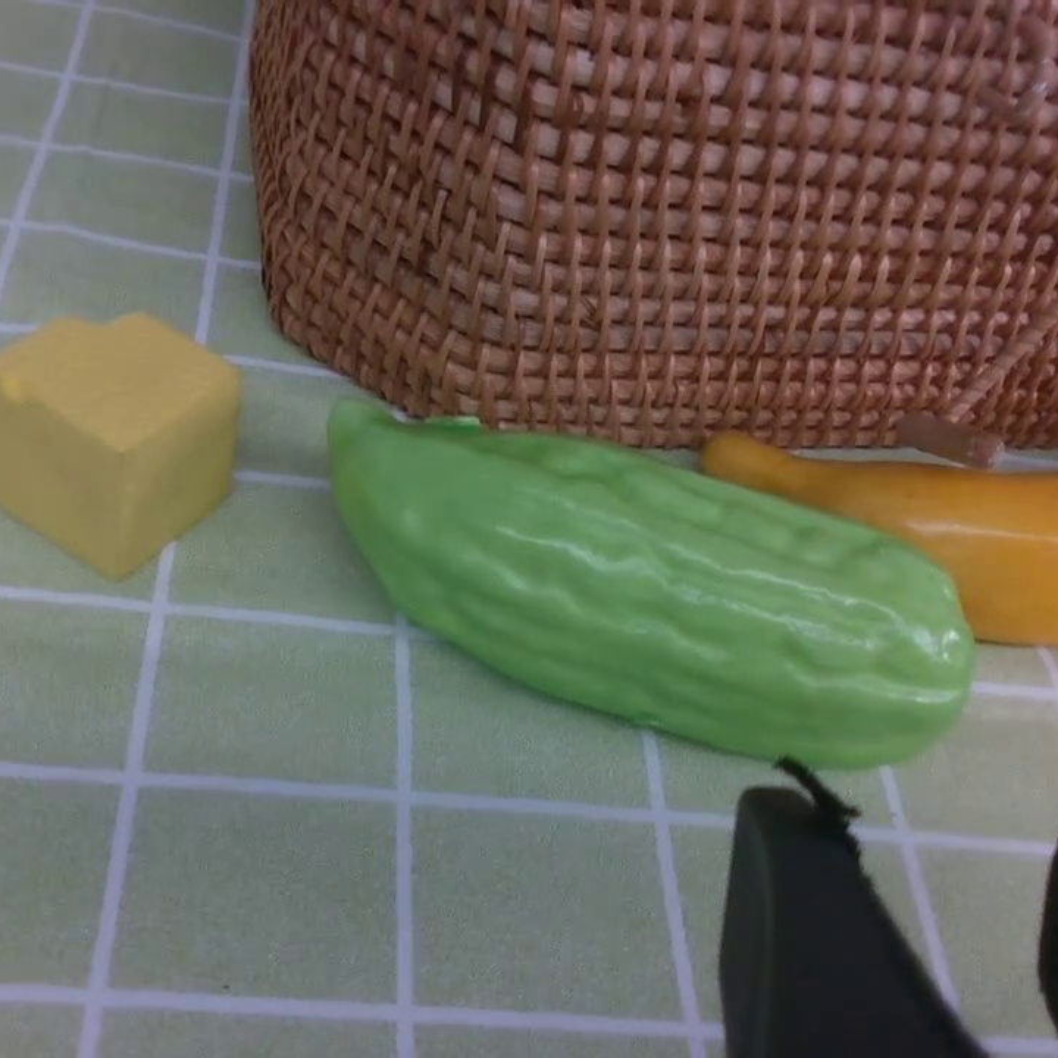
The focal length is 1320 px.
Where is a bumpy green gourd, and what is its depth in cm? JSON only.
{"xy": [678, 600], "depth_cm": 23.1}
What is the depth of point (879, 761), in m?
0.255
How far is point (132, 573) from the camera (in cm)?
26.0
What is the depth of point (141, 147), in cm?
36.1
